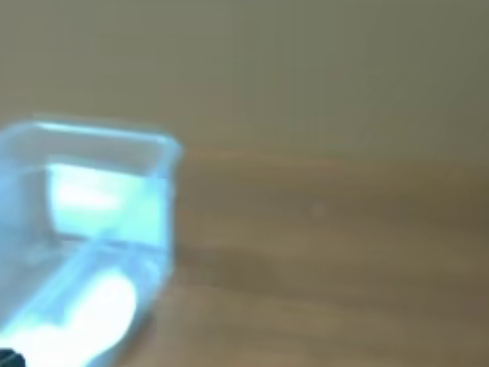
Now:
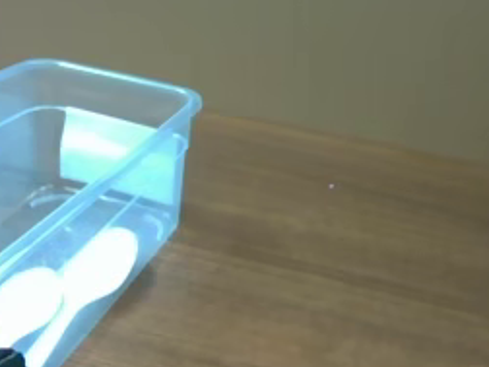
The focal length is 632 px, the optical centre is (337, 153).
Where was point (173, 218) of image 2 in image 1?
[168, 261]
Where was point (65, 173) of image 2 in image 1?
[60, 229]
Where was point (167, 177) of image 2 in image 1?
[159, 221]
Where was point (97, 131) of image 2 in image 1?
[88, 184]
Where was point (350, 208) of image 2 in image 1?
[340, 230]
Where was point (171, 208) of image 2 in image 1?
[165, 251]
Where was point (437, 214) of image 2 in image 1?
[426, 226]
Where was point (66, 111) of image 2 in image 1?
[55, 170]
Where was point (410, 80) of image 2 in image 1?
[387, 96]
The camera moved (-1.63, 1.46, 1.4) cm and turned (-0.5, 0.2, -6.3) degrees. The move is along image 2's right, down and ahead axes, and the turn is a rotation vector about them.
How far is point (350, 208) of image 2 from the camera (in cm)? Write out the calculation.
In image 1: (340, 230)
Lens distortion: small
Corrected for the turn = (340, 230) rotated by (0.5, -0.2, 6.3) degrees = (330, 224)
Shift in x = 330 - 350 = -20 px
Pixels from centre = 330 - 337 = -7 px
Depth = (focal length * move right - pixels from centre * move ahead) / shift = (632 * (-1.63) - (-7) * 1.4) / (-20) = (-1030.16 - (-9.8)) / (-20) = -1020.36 / (-20) = 51.0 cm
